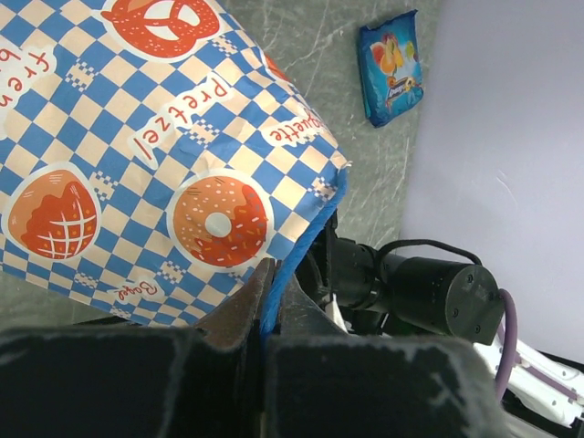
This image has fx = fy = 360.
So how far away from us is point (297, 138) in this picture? 0.164 meters
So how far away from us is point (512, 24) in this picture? 0.773 meters
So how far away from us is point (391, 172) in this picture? 0.833 meters
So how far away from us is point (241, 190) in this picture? 0.150 meters
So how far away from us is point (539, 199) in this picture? 0.742 meters
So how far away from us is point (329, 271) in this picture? 0.236 meters
